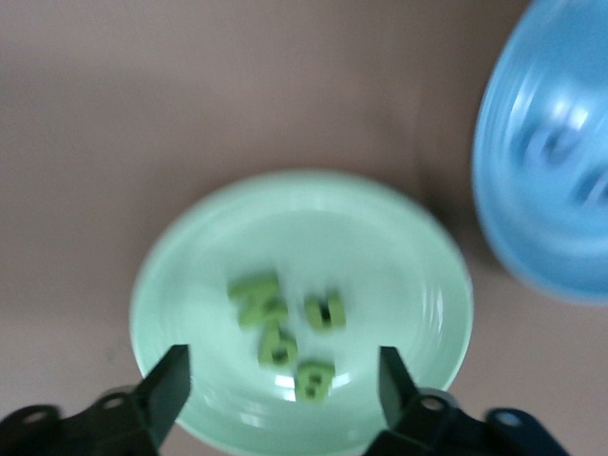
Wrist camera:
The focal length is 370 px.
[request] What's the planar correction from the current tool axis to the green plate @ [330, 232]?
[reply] Right by 0.9 inches and up by 2.3 inches
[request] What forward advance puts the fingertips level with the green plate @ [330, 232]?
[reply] About 2.1 inches
